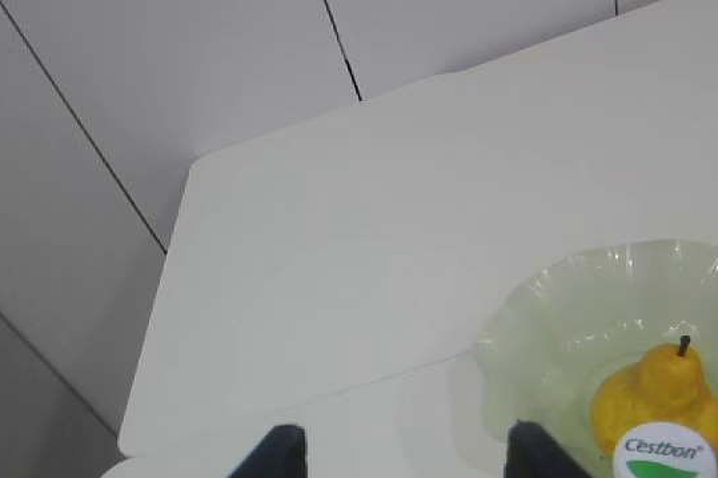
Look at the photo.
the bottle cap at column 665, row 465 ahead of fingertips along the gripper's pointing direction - 81 millimetres
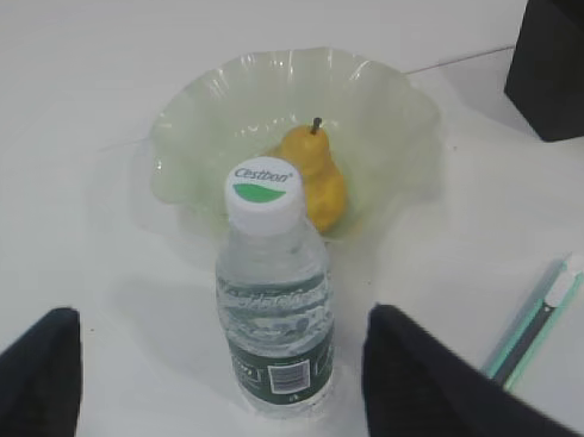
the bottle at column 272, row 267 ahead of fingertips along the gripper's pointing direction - 124 millimetres
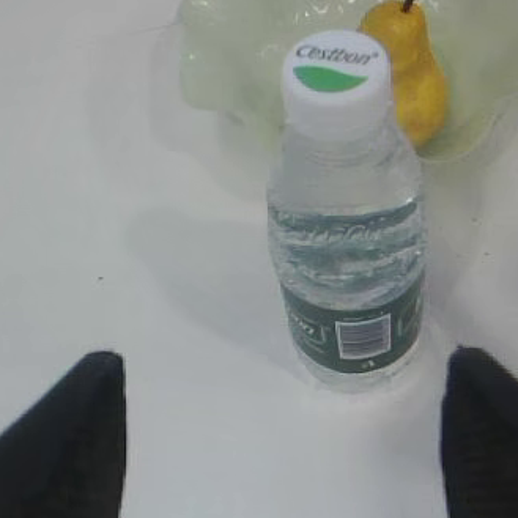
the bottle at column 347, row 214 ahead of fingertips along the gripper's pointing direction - 130 millimetres
